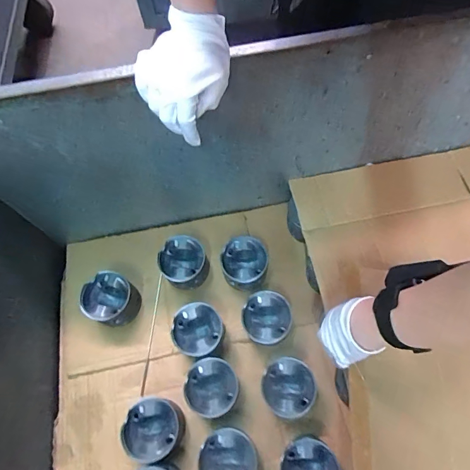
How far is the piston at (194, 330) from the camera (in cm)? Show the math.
Edge pixels: (197, 302), (197, 358)
Physical size: about 10.2 cm
Size in the image = 358 - 302 = 56 px
Focal length: about 370 px
Distance = focal length * physical size / size in the image = 370 * 10.2 / 56 = 67.4 cm
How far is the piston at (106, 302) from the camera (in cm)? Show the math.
Edge pixels: (79, 298), (141, 298)
Physical size: about 11.7 cm
Size in the image = 141 - 79 = 62 px
Distance = focal length * physical size / size in the image = 370 * 11.7 / 62 = 69.8 cm
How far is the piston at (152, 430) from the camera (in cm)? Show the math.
Edge pixels: (152, 396), (152, 464)
Physical size: about 11.0 cm
Size in the image = 464 - 396 = 68 px
Distance = focal length * physical size / size in the image = 370 * 11.0 / 68 = 59.9 cm
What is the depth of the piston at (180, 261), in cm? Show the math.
Edge pixels: (183, 234), (183, 288)
Physical size: about 10.6 cm
Size in the image = 288 - 234 = 54 px
Distance = focal length * physical size / size in the image = 370 * 10.6 / 54 = 72.6 cm
